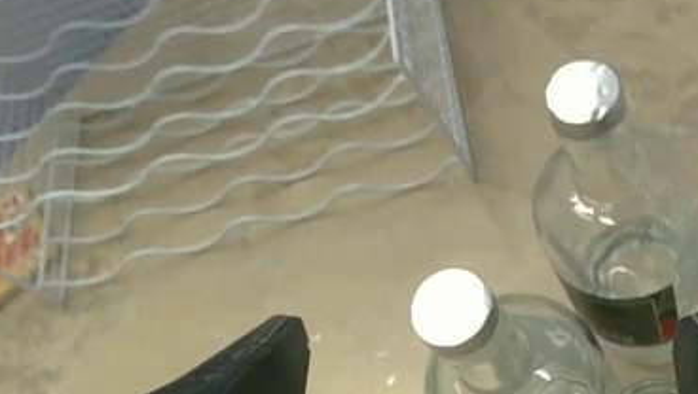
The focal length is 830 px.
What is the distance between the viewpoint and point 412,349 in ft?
1.89

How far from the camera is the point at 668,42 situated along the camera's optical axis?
1.992ft

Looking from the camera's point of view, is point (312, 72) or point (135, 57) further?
point (135, 57)

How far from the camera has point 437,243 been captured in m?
0.61

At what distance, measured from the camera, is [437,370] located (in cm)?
38.5

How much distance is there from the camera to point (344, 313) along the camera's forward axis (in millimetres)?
613

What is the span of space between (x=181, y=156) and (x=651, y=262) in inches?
18.55

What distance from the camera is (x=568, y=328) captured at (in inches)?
14.90

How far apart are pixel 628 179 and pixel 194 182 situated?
1.466 ft

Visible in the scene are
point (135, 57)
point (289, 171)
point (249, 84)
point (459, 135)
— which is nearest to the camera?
point (459, 135)

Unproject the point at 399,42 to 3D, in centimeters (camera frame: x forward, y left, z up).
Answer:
(52.6, -3.3, 9.7)

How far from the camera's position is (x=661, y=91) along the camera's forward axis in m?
0.59

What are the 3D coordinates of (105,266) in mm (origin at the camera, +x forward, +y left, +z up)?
(734, 200, -59)

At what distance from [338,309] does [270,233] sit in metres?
0.10

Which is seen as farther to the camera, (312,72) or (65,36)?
(65,36)

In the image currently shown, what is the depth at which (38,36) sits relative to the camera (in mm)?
882

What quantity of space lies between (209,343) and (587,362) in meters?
0.35

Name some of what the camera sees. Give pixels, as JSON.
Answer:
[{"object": "white wire wine rack", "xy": [192, 97]}]
